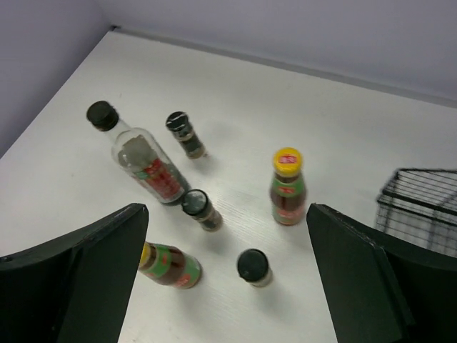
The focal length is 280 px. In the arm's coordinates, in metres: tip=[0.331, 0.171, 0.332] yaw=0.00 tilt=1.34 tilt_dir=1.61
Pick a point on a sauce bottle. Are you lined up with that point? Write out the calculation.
Sauce bottle: pixel (288, 191)
Where the gripper would land if lowered vertically: (262, 271)
Gap right in the image ≈ 0.040 m
Gap up in the image ≈ 0.087 m
Image right, in the arm's axes = (cos(yaw), sin(yaw)) = (cos(0.00), sin(0.00)) = (1.000, 0.000)
Image up, in the arm's axes = (-sin(yaw), cos(yaw)) = (0.000, 1.000)
Move = gap right · image right + gap up · image up = 0.040 · (1.000, 0.000) + 0.087 · (0.000, 1.000) = (0.040, 0.087) m
Target = tip + move = (0.331, 0.171) + (0.040, 0.087) = (0.371, 0.258) m
Length of the move = √(0.040² + 0.087²) = 0.096 m
Lined up (within 0.02 m)? 0.096 ≥ 0.02, so no
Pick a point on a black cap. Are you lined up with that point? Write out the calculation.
Black cap: pixel (102, 114)
Where the gripper would land if lowered vertically: (262, 271)
Gap right in the image ≈ -0.159 m
Gap up in the image ≈ 0.153 m
Image right, in the arm's axes = (cos(yaw), sin(yaw)) = (cos(0.00), sin(0.00)) = (1.000, 0.000)
Image up, in the arm's axes = (-sin(yaw), cos(yaw)) = (0.000, 1.000)
Move = gap right · image right + gap up · image up = -0.159 · (1.000, 0.000) + 0.153 · (0.000, 1.000) = (-0.159, 0.153) m
Target = tip + move = (0.331, 0.171) + (-0.159, 0.153) = (0.172, 0.324) m
Length of the move = √((-0.159)² + 0.153²) = 0.221 m
Lined up (within 0.02 m)? 0.221 ≥ 0.02, so no
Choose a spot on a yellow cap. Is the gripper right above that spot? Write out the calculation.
Yellow cap: pixel (288, 161)
Where the gripper would land if lowered vertically: (262, 271)
Gap right in the image ≈ 0.041 m
Gap up in the image ≈ 0.103 m
Image right, in the arm's axes = (cos(yaw), sin(yaw)) = (cos(0.00), sin(0.00)) = (1.000, 0.000)
Image up, in the arm's axes = (-sin(yaw), cos(yaw)) = (0.000, 1.000)
Move = gap right · image right + gap up · image up = 0.041 · (1.000, 0.000) + 0.103 · (0.000, 1.000) = (0.041, 0.103) m
Target = tip + move = (0.331, 0.171) + (0.041, 0.103) = (0.372, 0.274) m
Length of the move = √(0.041² + 0.103²) = 0.111 m
Lined up (within 0.02 m)? 0.111 ≥ 0.02, so no
